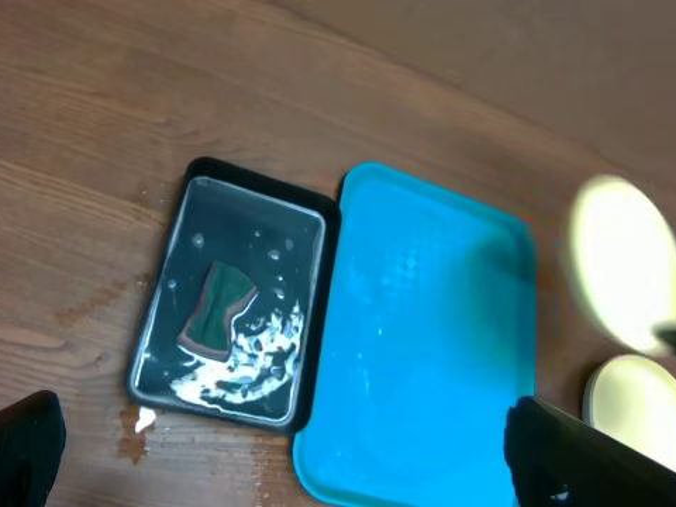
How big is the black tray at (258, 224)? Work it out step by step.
Physical size ≈ 26.8 cm
Edges: (214, 415), (263, 177)
Apparent size = √((263 - 214)² + (415 - 177)²) = 243 px
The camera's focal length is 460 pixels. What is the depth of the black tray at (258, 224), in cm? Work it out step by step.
Depth = focal length · physical size / apparent size = 460 · 26.8 / 243 = 50.7 cm
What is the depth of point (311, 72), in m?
0.651
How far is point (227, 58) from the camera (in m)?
0.612
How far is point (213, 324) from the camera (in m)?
0.486
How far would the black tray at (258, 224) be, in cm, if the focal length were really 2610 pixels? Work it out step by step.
Depth = focal length · physical size / apparent size = 2610 · 26.8 / 243 = 287.9 cm
